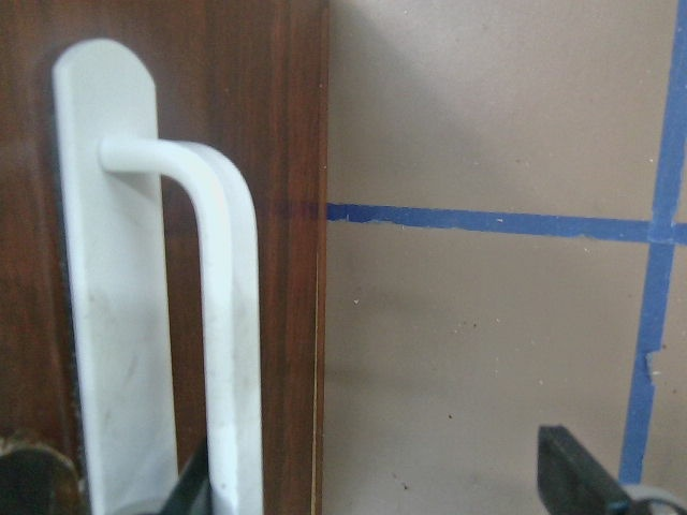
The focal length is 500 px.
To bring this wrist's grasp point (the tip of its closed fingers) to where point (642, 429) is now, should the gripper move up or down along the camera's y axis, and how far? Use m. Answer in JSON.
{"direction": "down", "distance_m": 0.021}

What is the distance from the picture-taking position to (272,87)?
0.634 feet

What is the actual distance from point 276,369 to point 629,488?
177 mm

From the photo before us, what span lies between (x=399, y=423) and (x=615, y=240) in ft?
0.466

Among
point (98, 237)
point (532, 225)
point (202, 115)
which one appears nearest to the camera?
point (98, 237)

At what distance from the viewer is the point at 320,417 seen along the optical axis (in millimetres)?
281

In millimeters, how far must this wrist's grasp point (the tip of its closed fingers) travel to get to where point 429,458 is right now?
123

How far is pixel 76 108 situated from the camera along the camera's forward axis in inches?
4.06

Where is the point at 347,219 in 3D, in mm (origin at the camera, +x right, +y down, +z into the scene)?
(1, -21, 264)

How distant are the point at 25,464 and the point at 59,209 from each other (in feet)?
0.174

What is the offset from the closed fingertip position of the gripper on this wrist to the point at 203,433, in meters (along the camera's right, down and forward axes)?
(-0.058, -0.002, 0.000)

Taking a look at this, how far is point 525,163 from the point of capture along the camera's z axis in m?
0.231

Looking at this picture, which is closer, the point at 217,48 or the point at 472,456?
the point at 217,48

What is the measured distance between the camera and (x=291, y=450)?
245mm

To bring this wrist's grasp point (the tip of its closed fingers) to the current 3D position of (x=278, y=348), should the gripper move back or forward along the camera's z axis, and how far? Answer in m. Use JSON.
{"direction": "forward", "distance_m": 0.060}

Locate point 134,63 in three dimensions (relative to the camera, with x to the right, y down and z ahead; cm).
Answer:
(-4.9, -4.6, 11.6)

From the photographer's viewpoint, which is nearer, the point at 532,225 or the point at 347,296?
the point at 532,225

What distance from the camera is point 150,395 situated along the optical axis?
133 mm

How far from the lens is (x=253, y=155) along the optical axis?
184 millimetres

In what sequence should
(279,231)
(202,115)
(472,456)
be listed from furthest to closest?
(472,456) → (279,231) → (202,115)

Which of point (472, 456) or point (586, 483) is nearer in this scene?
point (586, 483)

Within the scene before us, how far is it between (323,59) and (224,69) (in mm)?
96

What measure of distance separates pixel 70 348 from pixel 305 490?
193 millimetres

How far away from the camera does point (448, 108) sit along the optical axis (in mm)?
239

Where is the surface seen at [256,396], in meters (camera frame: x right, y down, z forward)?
(-0.021, 0.032, 0.118)

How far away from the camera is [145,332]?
0.129m

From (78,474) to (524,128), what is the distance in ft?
0.703
